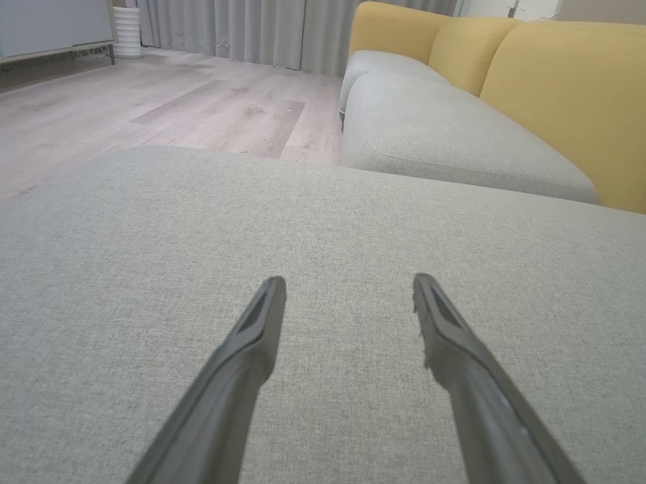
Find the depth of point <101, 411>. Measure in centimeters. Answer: 17.4 centimeters
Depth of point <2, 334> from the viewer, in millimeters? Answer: 204 millimeters
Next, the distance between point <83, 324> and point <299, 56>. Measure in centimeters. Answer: 385.2 centimeters
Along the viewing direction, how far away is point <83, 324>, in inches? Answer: 8.4 inches
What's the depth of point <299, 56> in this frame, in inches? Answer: 138.3 inches
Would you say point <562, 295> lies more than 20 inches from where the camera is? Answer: no
